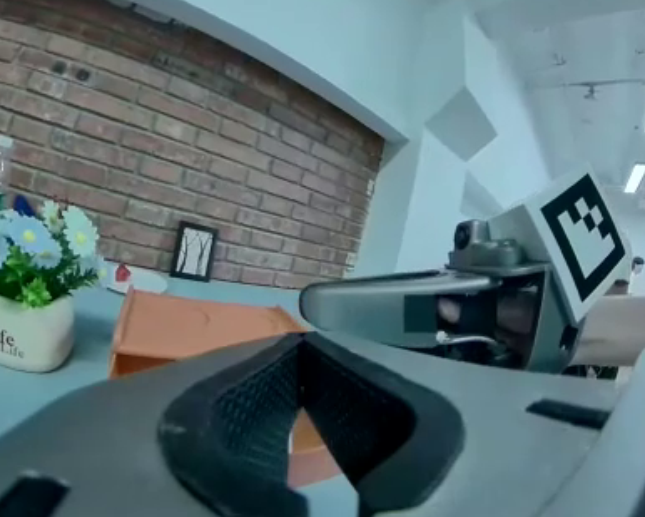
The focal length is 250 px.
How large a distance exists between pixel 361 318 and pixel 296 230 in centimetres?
75.5

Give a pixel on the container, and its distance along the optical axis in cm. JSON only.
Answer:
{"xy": [198, 328], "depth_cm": 29.2}

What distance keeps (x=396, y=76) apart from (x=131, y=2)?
94.2 cm

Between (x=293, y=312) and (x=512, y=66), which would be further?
(x=512, y=66)

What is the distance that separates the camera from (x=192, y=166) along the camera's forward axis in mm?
602

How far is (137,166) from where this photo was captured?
51.5 centimetres

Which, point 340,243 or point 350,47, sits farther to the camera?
point 340,243

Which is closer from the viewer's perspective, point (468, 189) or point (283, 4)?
point (283, 4)

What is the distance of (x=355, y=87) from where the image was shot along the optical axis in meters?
0.70

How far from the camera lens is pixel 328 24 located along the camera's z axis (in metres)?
0.59

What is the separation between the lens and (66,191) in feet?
1.38

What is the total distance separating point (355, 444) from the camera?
8.3cm

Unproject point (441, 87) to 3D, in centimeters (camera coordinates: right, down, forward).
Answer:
(48.3, -63.7, 80.0)

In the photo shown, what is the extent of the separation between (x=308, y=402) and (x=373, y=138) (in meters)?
1.06

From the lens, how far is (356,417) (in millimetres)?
82

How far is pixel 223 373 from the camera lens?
0.07 m

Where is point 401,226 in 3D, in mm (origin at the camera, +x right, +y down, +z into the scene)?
(296, -113, 923)

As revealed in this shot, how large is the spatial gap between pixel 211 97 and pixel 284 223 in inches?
17.85
